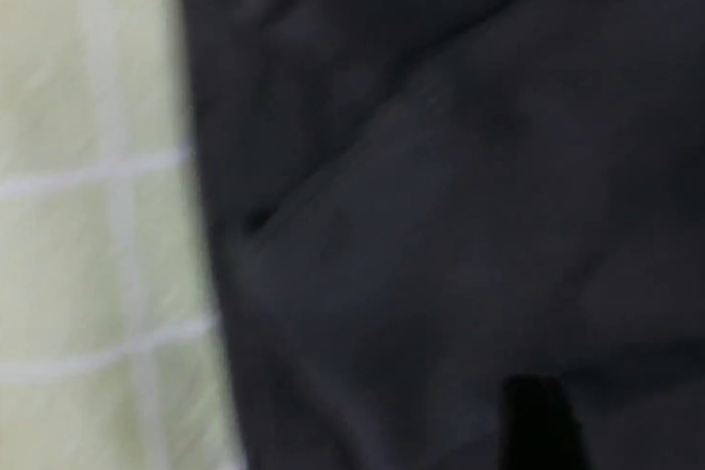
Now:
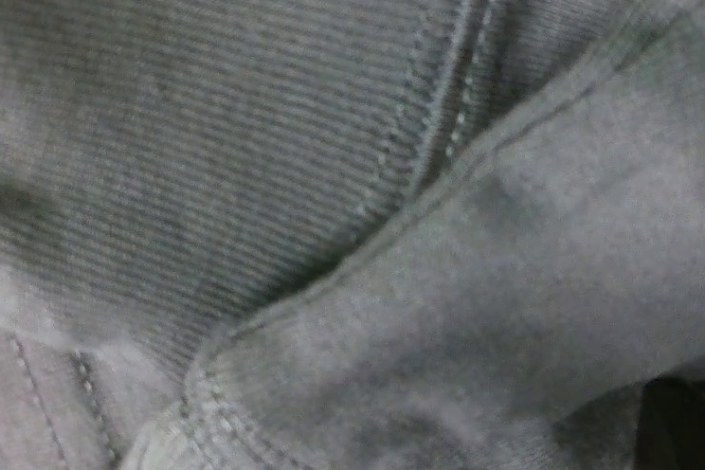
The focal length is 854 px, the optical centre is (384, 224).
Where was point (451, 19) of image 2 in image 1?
out of view
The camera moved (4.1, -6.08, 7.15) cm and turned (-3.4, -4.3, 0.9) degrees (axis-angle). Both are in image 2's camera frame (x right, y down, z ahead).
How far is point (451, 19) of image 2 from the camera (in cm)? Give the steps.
Same point in image 1: out of view, so can't triangulate
Estimated depth ≈ 8.9 cm
